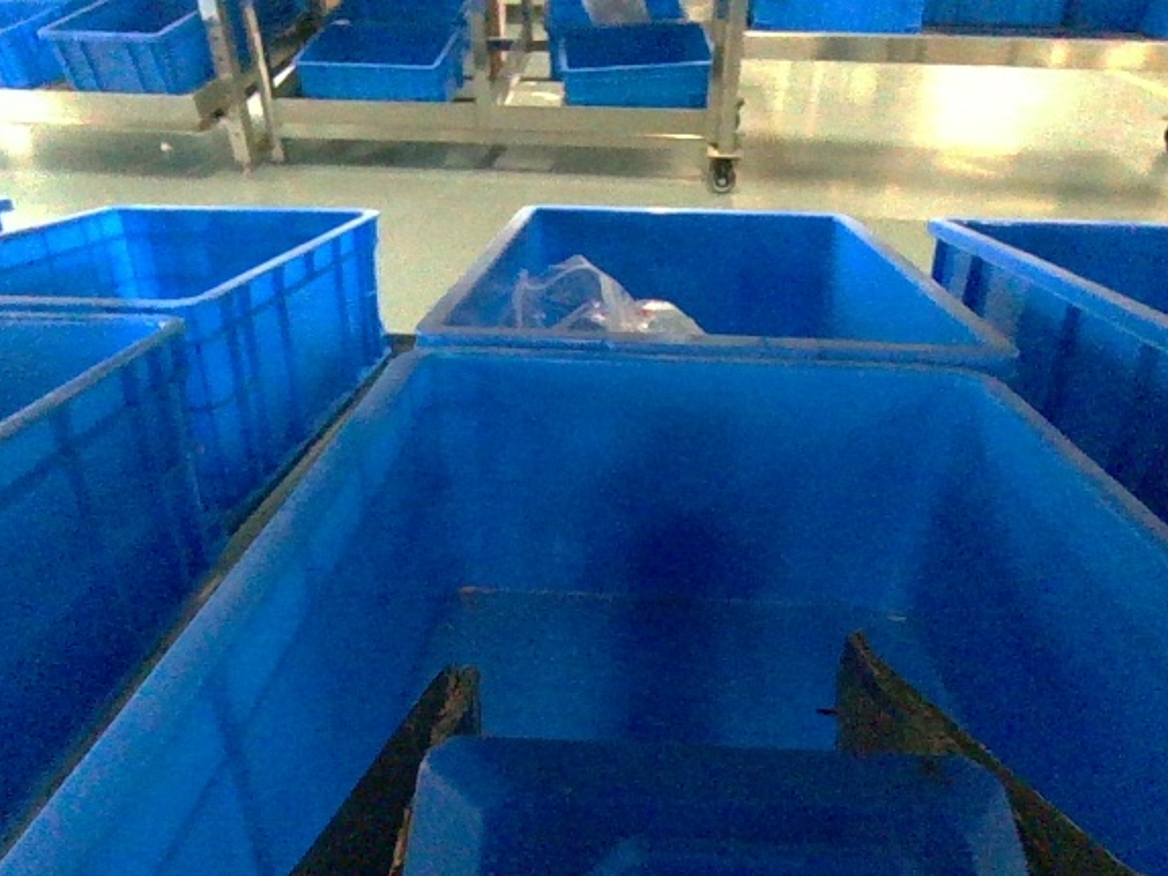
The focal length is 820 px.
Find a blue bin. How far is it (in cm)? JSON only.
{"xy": [732, 860], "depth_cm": 5.8}
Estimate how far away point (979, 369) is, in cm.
44.9
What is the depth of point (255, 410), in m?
0.636
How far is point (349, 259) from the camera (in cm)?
82.5
